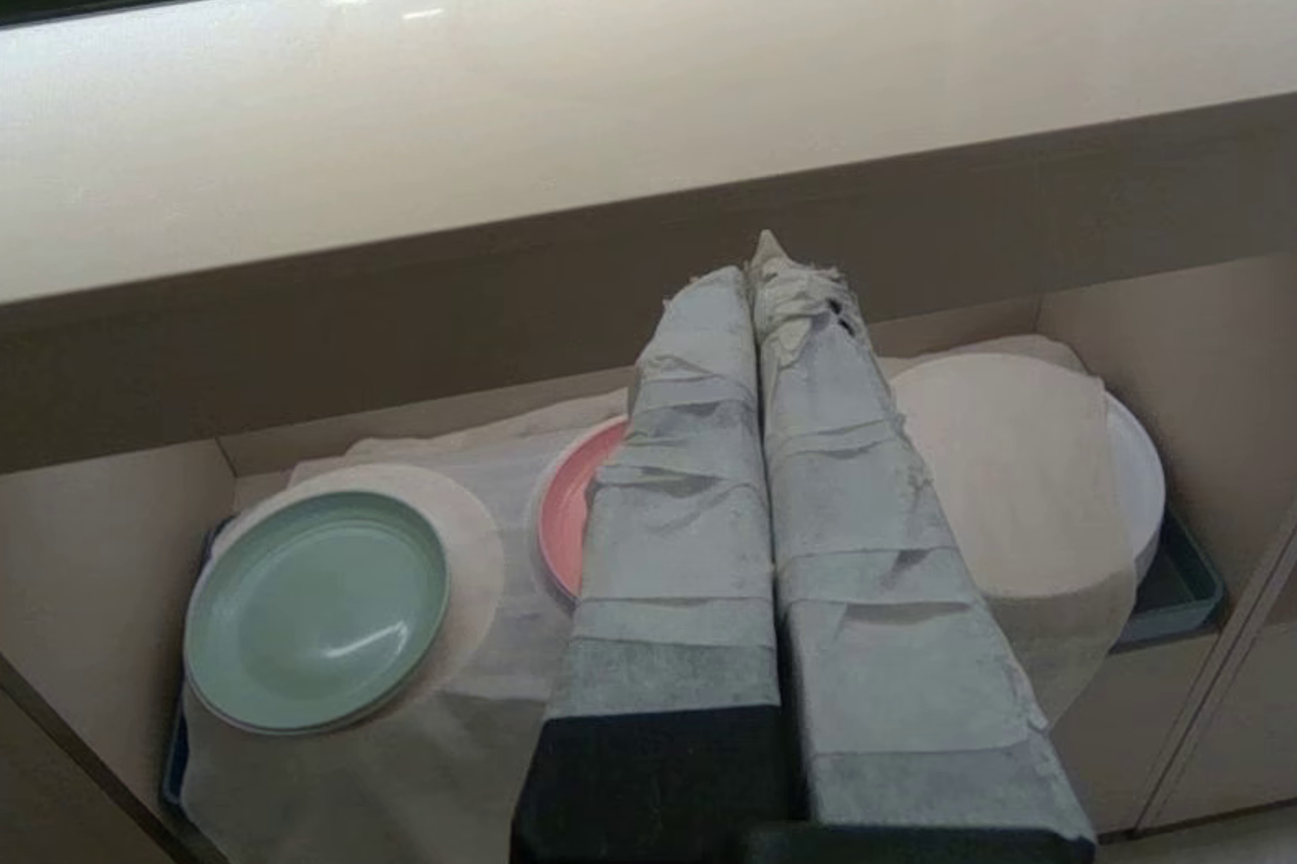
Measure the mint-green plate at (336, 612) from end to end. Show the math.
Physical size ≈ 18.5 cm
Edges: (189, 612), (445, 612)
Apparent size = 445 − 189 = 256 px
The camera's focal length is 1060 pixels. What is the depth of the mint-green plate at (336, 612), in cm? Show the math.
Depth = focal length × physical size ÷ apparent size = 1060 × 18.5 ÷ 256 = 76.6 cm
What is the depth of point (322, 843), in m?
0.74
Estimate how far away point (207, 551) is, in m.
0.85
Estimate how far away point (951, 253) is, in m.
0.47
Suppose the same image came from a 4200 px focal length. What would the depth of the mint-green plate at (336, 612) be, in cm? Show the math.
Depth = focal length × physical size ÷ apparent size = 4200 × 18.5 ÷ 256 = 303.5 cm
